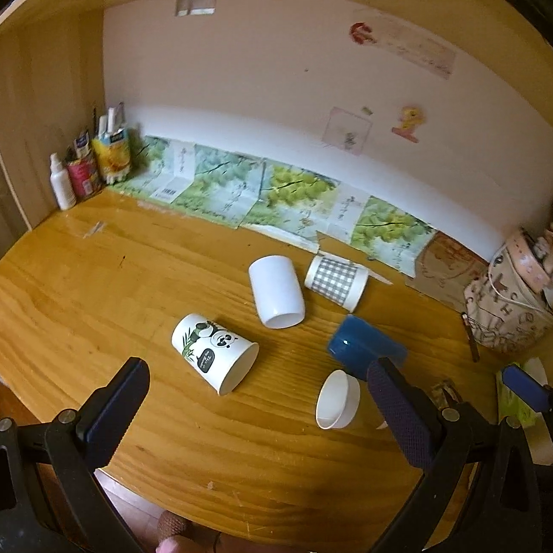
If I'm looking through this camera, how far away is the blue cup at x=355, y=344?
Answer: roughly 30.4 cm
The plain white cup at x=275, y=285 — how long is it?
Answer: roughly 10.0 cm
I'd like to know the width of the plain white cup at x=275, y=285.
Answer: roughly 6.2 cm
